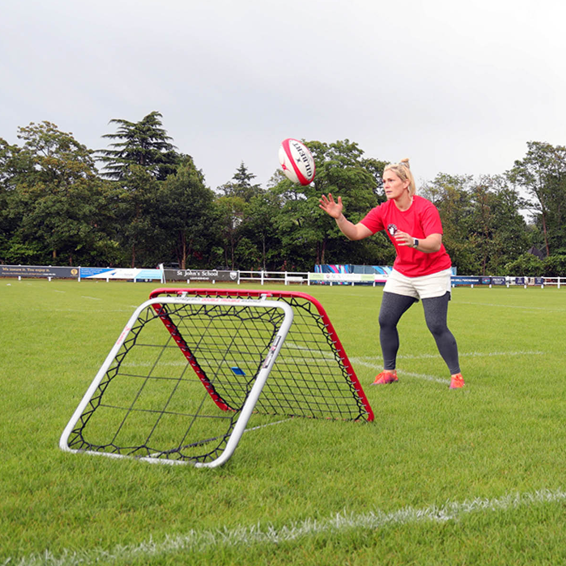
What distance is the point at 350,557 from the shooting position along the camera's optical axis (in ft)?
6.21

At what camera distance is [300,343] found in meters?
7.91

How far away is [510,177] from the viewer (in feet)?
216

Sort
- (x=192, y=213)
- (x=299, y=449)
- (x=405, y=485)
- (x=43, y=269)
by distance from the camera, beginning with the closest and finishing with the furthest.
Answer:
(x=405, y=485) < (x=299, y=449) < (x=43, y=269) < (x=192, y=213)

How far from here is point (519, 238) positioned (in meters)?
63.1

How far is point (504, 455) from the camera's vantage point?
10.0ft

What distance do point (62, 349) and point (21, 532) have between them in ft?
16.8

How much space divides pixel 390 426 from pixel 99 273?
38.7 metres

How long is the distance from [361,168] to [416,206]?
48353 millimetres

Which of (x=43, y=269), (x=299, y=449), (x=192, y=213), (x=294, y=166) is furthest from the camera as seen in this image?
(x=192, y=213)

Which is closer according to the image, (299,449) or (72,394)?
(299,449)

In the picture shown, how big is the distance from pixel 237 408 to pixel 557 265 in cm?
6399

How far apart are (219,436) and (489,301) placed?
1929cm

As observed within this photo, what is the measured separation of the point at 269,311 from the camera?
347cm

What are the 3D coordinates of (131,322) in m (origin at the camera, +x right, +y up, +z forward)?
(-0.91, -0.24, 3.20)

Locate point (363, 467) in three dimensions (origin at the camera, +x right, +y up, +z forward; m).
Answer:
(0.42, -0.97, 2.81)

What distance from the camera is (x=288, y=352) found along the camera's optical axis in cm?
698

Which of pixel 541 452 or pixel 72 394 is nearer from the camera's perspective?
pixel 541 452

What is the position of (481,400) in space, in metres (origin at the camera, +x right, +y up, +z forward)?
(1.63, -0.96, 4.43)

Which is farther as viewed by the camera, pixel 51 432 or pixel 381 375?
pixel 381 375

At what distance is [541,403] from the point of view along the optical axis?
4343 mm

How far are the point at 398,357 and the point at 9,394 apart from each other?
176 inches

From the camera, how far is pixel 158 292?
3494mm
